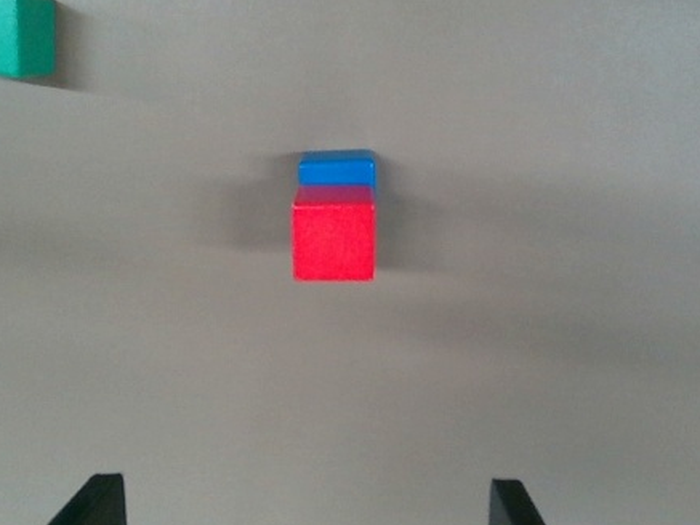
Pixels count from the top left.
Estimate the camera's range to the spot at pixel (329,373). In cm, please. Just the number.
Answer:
50.3
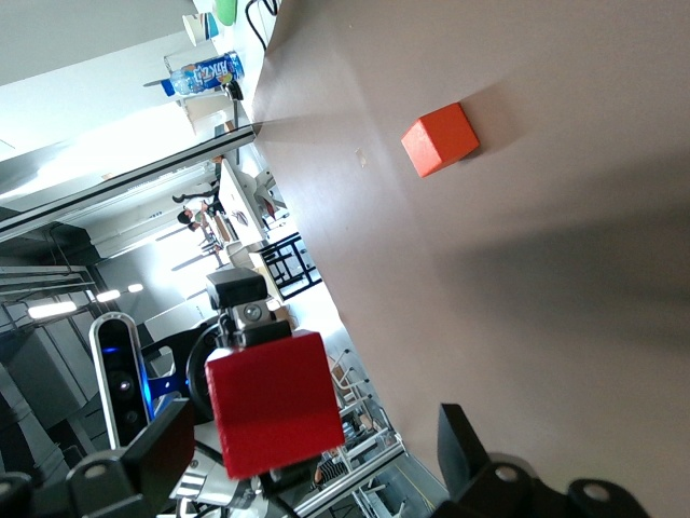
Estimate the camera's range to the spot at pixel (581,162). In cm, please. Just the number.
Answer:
31.4
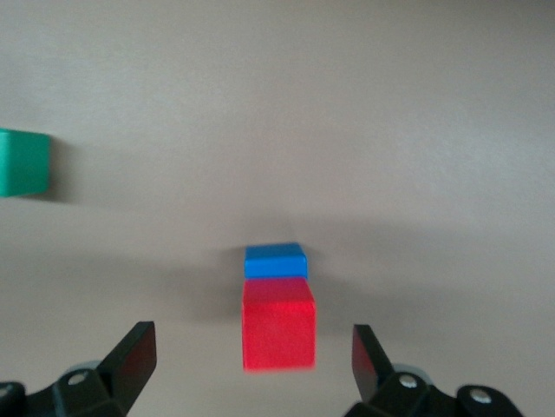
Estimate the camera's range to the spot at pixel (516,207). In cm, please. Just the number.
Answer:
32.2
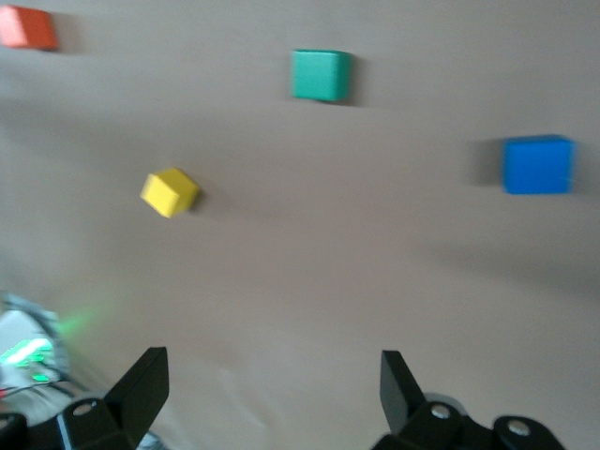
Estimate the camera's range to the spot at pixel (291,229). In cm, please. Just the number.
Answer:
52.0
